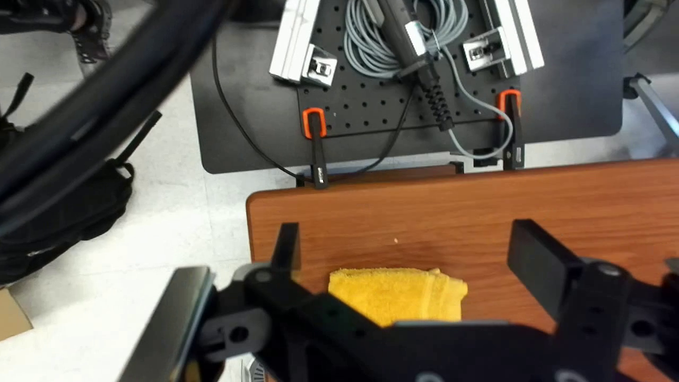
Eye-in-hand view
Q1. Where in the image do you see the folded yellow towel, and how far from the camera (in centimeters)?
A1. [408, 291], 50.8 cm

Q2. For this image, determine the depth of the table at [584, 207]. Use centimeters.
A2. around 52.5 cm

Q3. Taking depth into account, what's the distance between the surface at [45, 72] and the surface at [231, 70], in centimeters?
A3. around 98.6 cm

